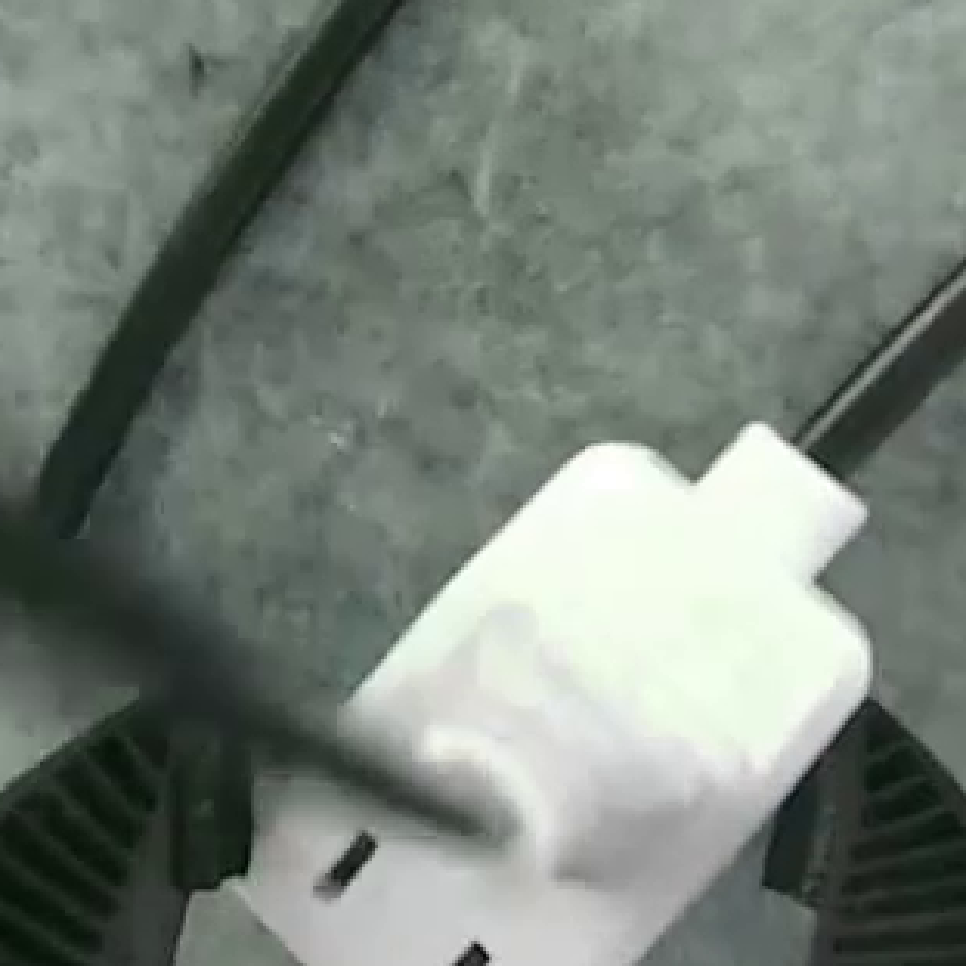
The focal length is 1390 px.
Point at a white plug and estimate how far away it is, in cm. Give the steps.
Location: (630, 676)
Endpoints: (433, 598), (722, 869)
Apparent size = sqrt((722 - 433)^2 + (869 - 598)^2) = 396 px
True size ≈ 3.0 cm
Distance from the camera = focal length * true size / apparent size = 1390 * 3.0 / 396 = 10.5 cm
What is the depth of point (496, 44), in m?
0.12
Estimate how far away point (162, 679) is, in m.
0.13
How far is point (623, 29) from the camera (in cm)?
11.8
